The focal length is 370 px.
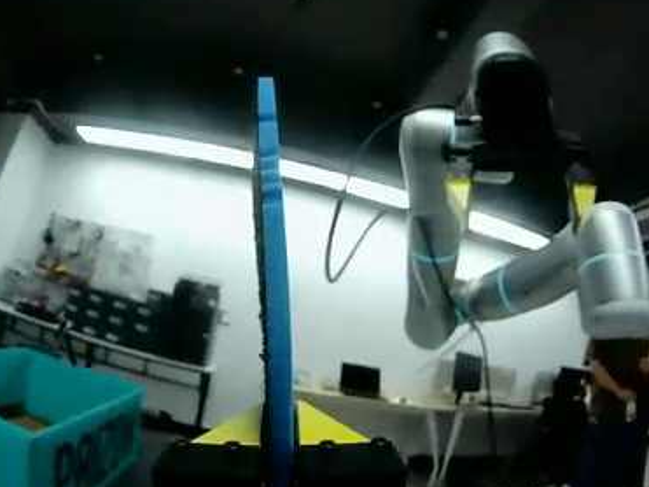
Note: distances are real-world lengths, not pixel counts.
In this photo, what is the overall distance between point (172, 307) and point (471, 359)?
262.1 cm

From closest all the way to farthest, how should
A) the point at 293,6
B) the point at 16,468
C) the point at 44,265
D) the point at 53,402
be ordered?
the point at 16,468, the point at 53,402, the point at 293,6, the point at 44,265

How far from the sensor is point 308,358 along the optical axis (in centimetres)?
309.9

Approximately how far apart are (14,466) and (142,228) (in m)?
3.23

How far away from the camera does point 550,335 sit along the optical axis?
3.68 metres

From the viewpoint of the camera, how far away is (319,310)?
3.24 meters

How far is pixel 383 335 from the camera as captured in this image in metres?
3.29

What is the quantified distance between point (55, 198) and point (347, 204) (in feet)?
9.78

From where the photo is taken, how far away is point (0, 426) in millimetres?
219

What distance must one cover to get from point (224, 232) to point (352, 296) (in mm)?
1299

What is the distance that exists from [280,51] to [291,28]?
0.28 metres

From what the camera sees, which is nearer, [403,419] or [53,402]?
[53,402]

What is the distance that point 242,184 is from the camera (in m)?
3.43

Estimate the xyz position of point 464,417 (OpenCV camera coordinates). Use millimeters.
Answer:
(1442, 1699, 3219)

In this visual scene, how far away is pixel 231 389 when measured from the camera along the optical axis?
2887 millimetres

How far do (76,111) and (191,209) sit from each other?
61.21 inches

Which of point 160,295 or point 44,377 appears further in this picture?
point 160,295

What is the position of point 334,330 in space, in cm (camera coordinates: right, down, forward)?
(10.0, 76.5, 321.9)

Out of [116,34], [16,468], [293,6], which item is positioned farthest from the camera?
[116,34]

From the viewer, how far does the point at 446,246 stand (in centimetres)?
59.3

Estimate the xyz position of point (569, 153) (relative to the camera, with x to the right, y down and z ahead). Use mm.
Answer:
(218, -81, 268)

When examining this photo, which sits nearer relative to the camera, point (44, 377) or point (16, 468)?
point (16, 468)

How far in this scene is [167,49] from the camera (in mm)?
2765
